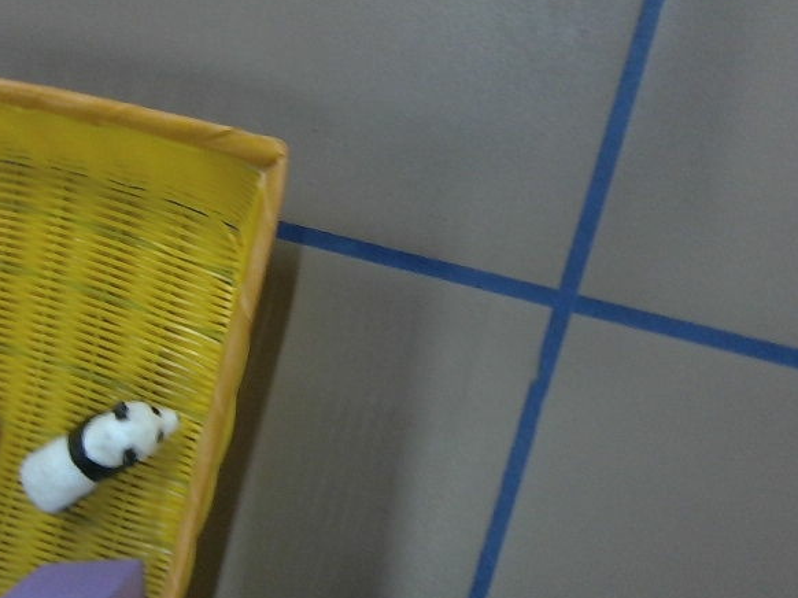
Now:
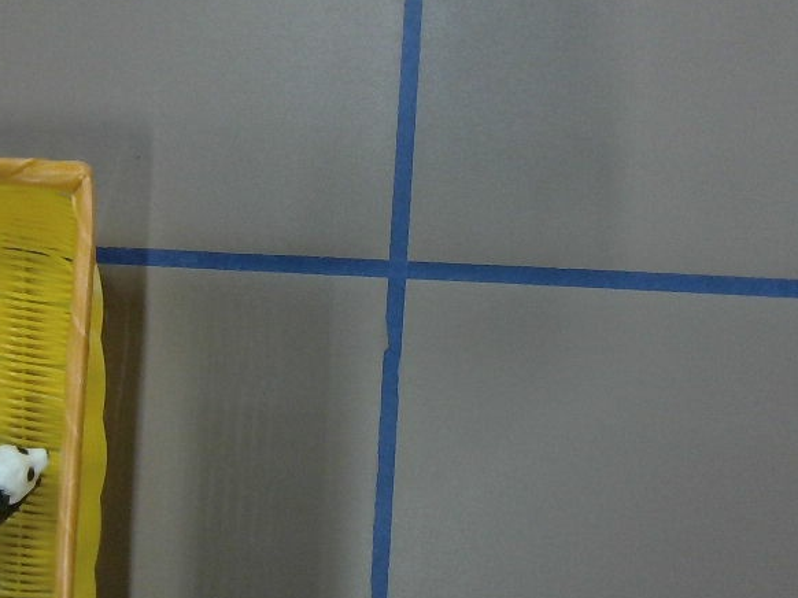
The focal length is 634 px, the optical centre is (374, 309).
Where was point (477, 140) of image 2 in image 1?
[682, 181]
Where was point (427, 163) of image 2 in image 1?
[621, 196]
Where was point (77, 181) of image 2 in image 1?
[272, 159]
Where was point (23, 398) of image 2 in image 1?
[157, 353]
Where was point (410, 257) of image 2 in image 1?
[582, 291]
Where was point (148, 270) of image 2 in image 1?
[303, 249]
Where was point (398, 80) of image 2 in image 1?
[610, 99]
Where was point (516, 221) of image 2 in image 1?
[704, 277]
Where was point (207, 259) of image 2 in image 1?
[366, 250]
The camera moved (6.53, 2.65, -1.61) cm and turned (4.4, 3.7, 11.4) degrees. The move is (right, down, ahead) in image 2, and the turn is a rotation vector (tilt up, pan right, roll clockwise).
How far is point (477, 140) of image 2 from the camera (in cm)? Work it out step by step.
Match in image 1: (682, 181)
Lens distortion: small
With the camera's turn undone = (682, 181) rotated by (-4.4, -3.7, -11.4) degrees = (604, 182)
Parallax in x = 604 - 477 = 127 px
Pixels from centre = 604 - 374 = 230 px
Depth = (focal length * move right - pixels from centre * move ahead) / parallax = (634 * 6.53 - 230 * (-1.61)) / 127 = (4140.02 - (-370.3)) / 127 = 4510.32 / 127 = 35.5 cm
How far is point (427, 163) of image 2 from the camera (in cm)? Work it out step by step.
Match in image 1: (621, 196)
Lens distortion: small
With the camera's turn undone = (621, 196) rotated by (-4.4, -3.7, -11.4) degrees = (551, 206)
Parallax in x = 551 - 427 = 124 px
Pixels from centre = 551 - 374 = 177 px
Depth = (focal length * move right - pixels from centre * move ahead) / parallax = (634 * 6.53 - 177 * (-1.61)) / 124 = (4140.02 - (-284.97)) / 124 = 4424.99 / 124 = 35.7 cm
